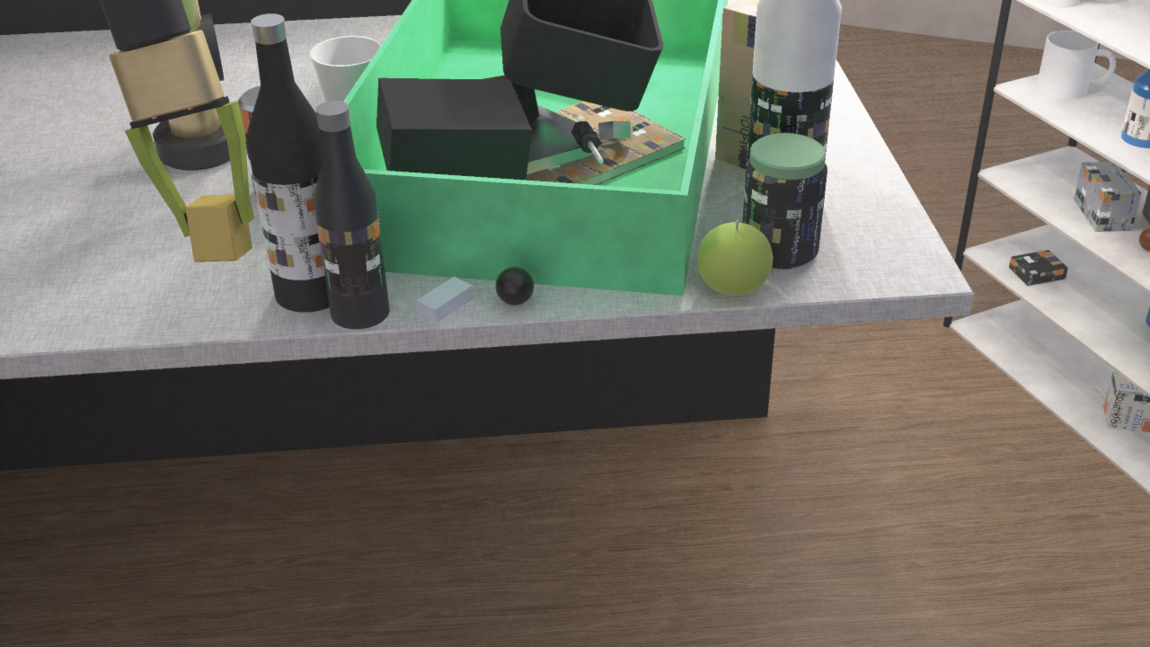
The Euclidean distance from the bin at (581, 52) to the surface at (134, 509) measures 1.3 metres.
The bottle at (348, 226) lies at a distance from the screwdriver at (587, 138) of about 0.3 metres.
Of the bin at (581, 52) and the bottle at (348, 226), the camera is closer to the bottle.
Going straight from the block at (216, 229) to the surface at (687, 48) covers 0.9 metres.
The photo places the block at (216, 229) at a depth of 1.2 metres.
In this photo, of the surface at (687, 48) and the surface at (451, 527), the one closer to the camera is the surface at (687, 48).
